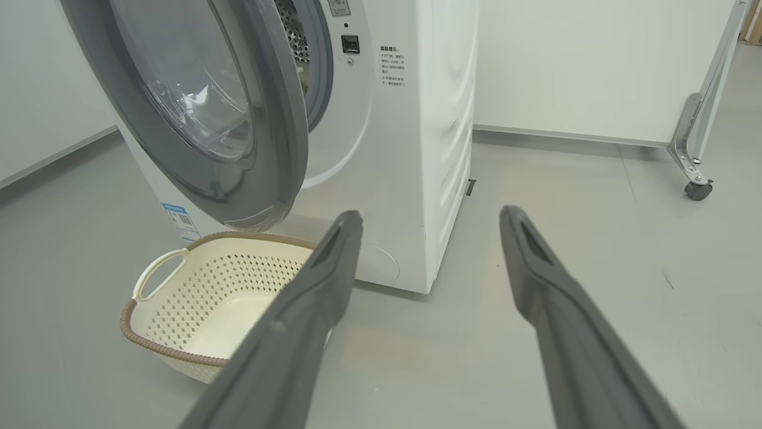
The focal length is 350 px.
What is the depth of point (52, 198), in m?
1.02
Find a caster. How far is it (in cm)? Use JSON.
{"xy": [698, 191], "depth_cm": 92.5}
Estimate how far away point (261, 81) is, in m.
0.32
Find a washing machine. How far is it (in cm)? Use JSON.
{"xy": [328, 39], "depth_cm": 44.5}
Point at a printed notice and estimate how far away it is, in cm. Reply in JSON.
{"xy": [390, 56], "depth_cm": 41.6}
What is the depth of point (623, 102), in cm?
102.9
